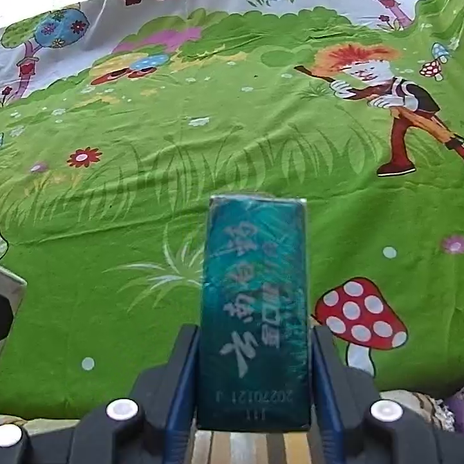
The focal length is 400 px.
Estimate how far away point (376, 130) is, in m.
0.363
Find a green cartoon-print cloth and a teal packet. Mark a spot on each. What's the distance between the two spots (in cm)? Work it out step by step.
Green cartoon-print cloth: at (73, 140), depth ≈ 40.2 cm
Teal packet: at (251, 381), depth ≈ 9.9 cm
Gap in the image plane ≈ 24.8 cm
Depth gap = 40.2 − 9.9 = 30.3 cm
Total distance = √(gap in the image plane² + depth gap²) = √(24.8² + 30.3²) = 39.2 cm
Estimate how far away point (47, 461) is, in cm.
6.3
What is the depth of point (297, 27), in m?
0.516
